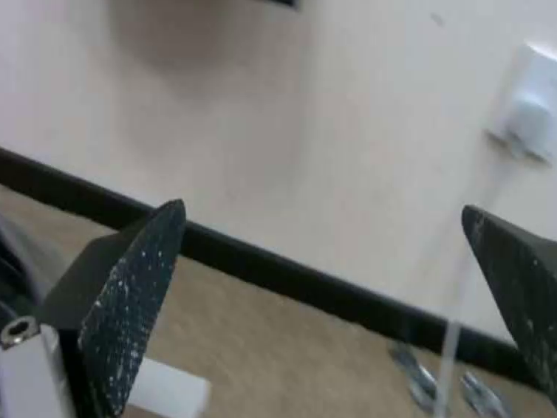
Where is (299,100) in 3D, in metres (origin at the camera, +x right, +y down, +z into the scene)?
(0.039, -0.149, 0.647)

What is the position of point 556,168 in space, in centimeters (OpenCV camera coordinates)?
(51.8, -5.7, 62.9)

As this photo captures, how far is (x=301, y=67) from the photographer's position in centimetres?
62.2

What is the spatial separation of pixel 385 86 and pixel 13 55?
24.92 inches

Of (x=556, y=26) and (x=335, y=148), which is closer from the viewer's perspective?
(x=556, y=26)

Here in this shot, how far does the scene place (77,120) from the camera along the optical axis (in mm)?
609

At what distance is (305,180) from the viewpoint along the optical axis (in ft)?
2.237

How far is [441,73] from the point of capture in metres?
0.595

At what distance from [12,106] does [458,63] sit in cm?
75.1

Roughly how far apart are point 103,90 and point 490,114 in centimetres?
66.1

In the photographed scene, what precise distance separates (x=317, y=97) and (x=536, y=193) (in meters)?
0.449

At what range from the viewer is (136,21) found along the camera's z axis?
0.575m

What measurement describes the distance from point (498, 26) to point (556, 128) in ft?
0.615

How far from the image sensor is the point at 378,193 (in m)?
0.698

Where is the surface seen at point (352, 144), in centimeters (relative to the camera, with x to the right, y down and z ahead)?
(14.5, -9.5, 69.1)

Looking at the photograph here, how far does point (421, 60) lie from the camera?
1.939ft

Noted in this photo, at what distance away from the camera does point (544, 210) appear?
672 millimetres

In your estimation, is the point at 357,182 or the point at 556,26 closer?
the point at 556,26

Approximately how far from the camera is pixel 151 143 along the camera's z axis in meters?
0.601

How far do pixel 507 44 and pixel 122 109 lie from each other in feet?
2.081
